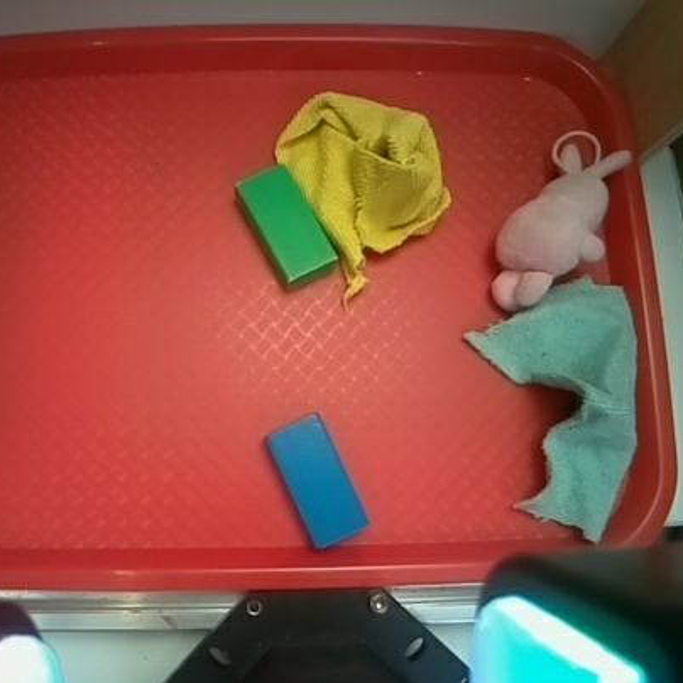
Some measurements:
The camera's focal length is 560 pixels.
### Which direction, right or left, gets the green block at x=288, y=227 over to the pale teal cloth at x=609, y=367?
right

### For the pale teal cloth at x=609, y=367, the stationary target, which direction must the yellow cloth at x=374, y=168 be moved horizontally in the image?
right

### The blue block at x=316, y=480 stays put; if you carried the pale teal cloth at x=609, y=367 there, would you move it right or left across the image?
left

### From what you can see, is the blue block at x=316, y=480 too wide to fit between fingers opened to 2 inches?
No

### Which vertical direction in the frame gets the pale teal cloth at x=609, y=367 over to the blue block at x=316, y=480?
down

